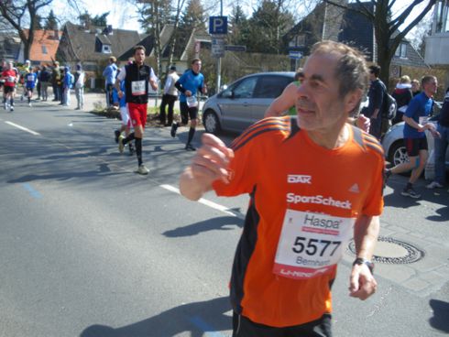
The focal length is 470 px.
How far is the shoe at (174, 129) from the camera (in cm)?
975.0
